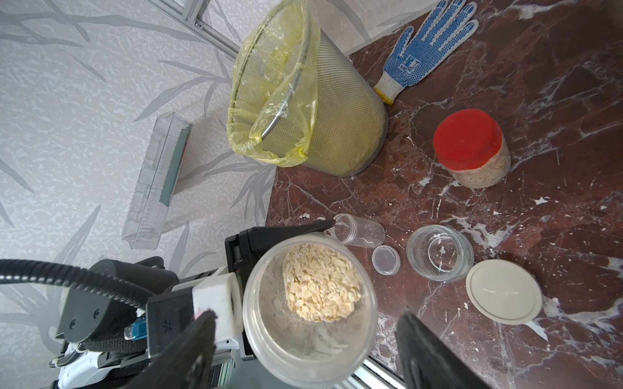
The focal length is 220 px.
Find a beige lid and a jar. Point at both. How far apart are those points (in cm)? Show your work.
Beige lid: at (505, 293), depth ≈ 30.1 cm
Jar: at (470, 146), depth ≈ 26.8 cm
Difference in the image plane ≈ 19.6 cm
Depth difference = 30.1 − 26.8 = 3.3 cm
Distance = √(difference in the image plane² + depth difference²) = √(19.6² + 3.3²) = 19.9 cm
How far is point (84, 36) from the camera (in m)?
0.556
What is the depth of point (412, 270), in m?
0.412
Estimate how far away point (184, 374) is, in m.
0.071
